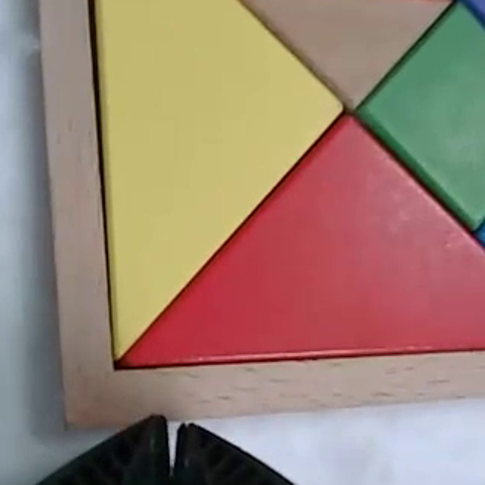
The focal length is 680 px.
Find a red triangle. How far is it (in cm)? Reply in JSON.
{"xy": [349, 262], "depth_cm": 14.4}
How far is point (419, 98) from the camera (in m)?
0.148
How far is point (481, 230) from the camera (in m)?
0.149
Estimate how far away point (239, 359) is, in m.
0.139
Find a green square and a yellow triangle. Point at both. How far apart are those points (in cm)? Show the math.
Green square: pixel (461, 111), depth ≈ 15.0 cm
Yellow triangle: pixel (183, 141), depth ≈ 13.7 cm
Gap in the image plane ≈ 6.1 cm
Depth gap = 15.0 - 13.7 = 1.3 cm
Distance = √(gap in the image plane² + depth gap²) = √(6.1² + 1.3²) = 6.2 cm
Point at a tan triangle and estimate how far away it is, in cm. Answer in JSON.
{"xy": [349, 29], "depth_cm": 14.5}
